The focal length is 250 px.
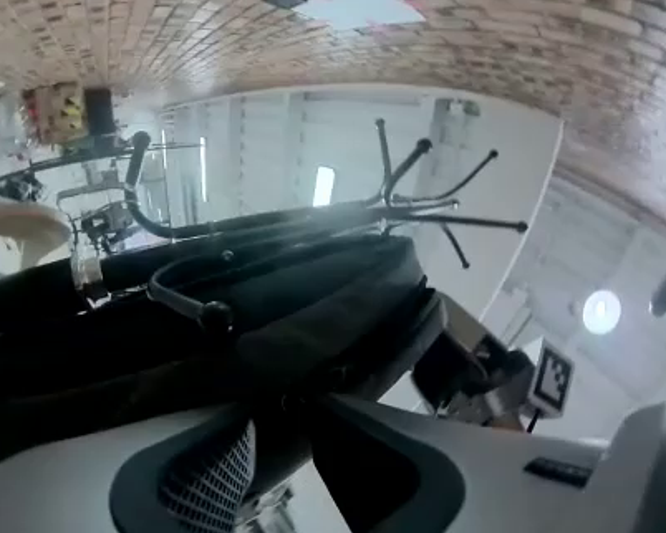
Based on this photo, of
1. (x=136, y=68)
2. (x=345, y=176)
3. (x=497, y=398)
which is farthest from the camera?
(x=345, y=176)

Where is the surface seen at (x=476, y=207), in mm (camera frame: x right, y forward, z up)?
(850, 1411, 344)

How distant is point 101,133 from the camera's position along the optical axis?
144.7cm

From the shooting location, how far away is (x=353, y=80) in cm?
144.0

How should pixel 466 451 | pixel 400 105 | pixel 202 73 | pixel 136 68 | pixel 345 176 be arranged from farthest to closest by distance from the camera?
1. pixel 345 176
2. pixel 400 105
3. pixel 202 73
4. pixel 136 68
5. pixel 466 451

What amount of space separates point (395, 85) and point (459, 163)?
0.693 m

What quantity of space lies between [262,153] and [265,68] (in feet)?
6.519

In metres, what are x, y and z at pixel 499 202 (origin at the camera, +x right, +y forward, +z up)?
(0.948, 1.317, 0.358)

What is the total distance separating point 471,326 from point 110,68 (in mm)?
1935

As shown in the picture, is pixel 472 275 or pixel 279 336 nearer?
pixel 279 336

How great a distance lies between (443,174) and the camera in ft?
5.852

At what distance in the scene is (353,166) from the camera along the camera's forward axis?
233.1cm

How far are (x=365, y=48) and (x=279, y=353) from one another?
1.154 m

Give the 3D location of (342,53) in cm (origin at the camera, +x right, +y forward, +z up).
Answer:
(7.7, 91.7, 92.4)

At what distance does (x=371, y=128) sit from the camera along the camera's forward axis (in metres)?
2.077

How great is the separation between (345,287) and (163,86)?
9.307ft

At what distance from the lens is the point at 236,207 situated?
3802 mm

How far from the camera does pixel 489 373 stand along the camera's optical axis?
0.728 ft

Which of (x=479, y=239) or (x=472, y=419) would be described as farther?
(x=479, y=239)

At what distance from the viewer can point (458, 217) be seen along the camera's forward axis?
1.334 ft

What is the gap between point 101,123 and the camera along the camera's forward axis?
1.411 m

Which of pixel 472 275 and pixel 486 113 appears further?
pixel 472 275

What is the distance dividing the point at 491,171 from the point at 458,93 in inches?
18.10
